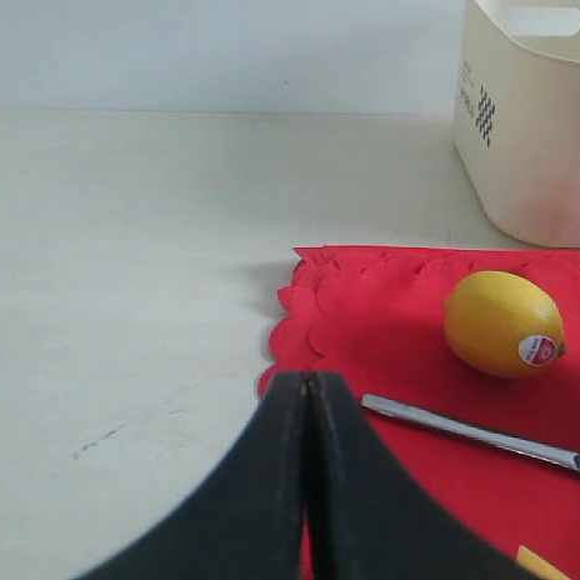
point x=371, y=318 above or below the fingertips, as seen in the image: above
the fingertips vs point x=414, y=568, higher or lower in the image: higher
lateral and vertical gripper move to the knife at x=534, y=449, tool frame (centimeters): right: 11.1 and down: 12.8
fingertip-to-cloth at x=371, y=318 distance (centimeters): 28.0
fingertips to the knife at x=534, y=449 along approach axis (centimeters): 15.3
